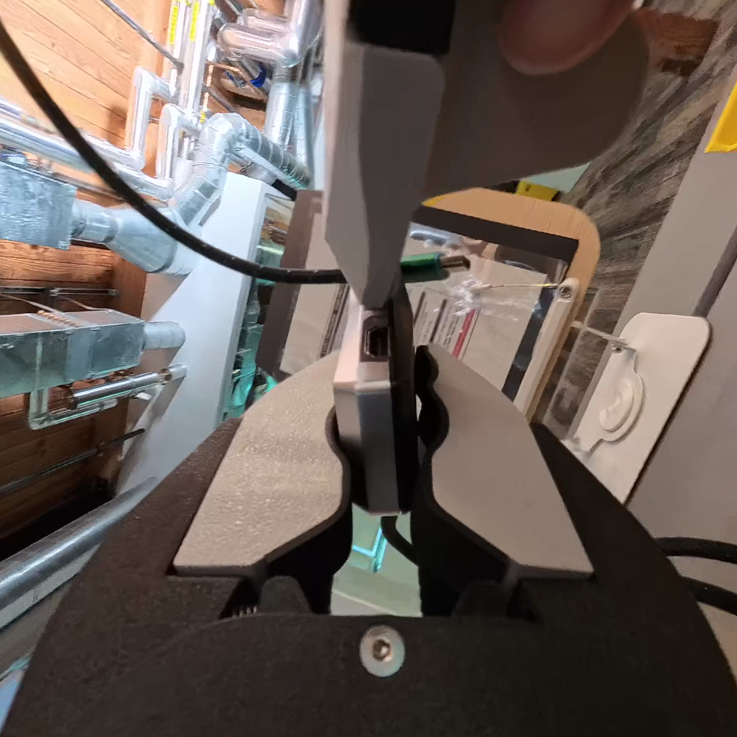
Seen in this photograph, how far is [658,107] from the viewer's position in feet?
8.431

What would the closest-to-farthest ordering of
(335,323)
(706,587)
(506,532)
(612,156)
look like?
(506,532), (706,587), (335,323), (612,156)

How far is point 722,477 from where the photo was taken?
10.92 inches

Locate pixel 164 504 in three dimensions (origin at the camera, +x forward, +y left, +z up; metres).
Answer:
(0.074, 0.038, -0.025)

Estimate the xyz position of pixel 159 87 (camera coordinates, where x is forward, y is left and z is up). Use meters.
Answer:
(2.497, 1.270, 1.721)

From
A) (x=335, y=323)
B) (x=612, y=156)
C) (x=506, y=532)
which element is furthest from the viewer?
(x=612, y=156)

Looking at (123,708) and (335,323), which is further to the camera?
(335,323)

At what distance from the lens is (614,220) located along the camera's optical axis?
271.3cm

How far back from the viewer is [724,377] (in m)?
0.309

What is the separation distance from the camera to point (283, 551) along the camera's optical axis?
6.5 cm

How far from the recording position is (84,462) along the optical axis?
11.328 ft

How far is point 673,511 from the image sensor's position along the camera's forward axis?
31.4 centimetres

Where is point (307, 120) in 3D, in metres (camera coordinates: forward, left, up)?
(3.440, 0.513, 2.133)

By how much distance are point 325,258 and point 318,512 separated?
1.470 ft

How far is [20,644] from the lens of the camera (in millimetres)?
2572

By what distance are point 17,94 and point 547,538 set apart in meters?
3.128

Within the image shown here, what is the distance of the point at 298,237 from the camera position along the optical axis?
603 mm

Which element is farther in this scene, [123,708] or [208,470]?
[208,470]

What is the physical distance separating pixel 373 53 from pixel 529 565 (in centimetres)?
7.9

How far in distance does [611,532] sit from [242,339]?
13.189 ft

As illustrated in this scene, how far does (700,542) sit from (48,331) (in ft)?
8.255

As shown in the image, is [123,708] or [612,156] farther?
[612,156]

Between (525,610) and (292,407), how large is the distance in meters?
0.065
